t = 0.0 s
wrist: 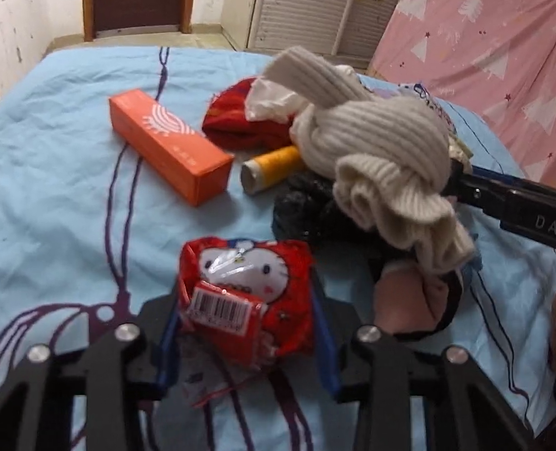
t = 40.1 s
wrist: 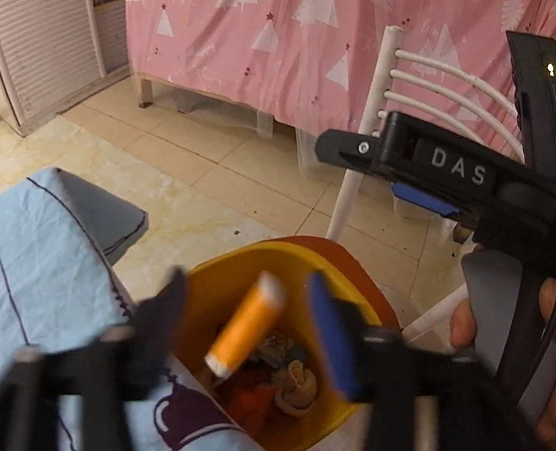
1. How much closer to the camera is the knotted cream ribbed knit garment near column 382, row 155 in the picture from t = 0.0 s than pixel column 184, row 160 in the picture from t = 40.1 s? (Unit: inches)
50.6 inches
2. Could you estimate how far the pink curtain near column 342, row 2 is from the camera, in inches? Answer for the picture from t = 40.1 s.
35.2 inches
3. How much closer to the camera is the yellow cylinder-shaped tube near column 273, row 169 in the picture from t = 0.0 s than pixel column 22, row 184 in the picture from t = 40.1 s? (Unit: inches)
2.1 inches
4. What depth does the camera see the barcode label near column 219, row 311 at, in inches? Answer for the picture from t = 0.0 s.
3.8 inches
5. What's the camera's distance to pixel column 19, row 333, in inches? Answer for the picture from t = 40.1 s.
5.5 inches
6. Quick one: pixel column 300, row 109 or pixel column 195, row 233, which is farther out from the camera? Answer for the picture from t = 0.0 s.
Pixel column 300, row 109
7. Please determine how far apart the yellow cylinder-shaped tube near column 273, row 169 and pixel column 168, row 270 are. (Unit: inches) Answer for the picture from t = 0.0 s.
3.0 inches
